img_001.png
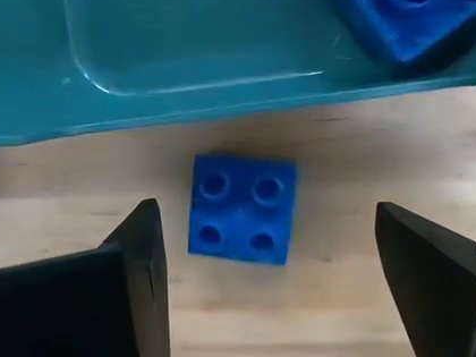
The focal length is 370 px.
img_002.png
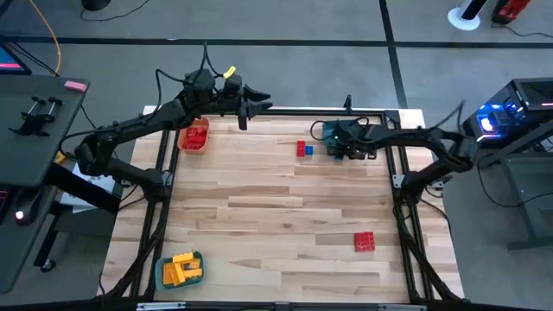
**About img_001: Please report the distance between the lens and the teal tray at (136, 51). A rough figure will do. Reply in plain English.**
The camera is 5 in from the teal tray at (136, 51).

